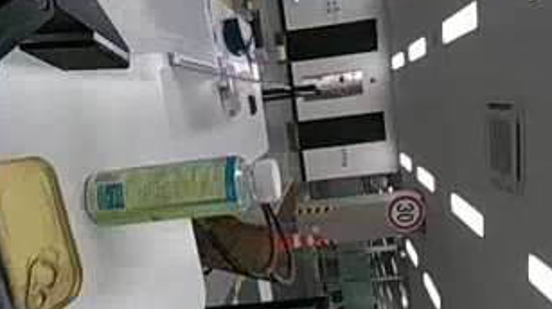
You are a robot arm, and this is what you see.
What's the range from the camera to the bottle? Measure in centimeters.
36.6 cm or so.

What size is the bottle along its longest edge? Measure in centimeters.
It's about 19.8 cm long.

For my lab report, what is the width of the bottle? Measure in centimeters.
That'd be about 5.1 cm.

